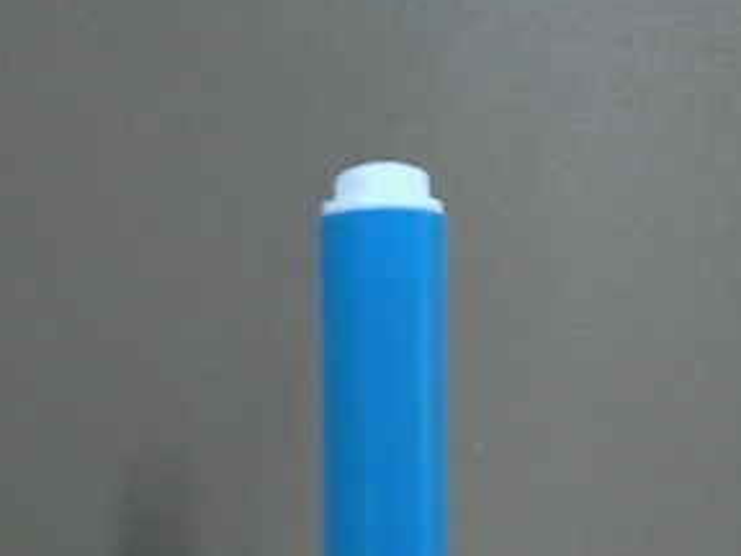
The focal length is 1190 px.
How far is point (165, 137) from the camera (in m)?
0.264
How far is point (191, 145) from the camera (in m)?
0.264
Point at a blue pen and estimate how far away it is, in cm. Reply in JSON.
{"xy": [382, 220], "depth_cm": 14.6}
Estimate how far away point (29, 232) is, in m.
0.261
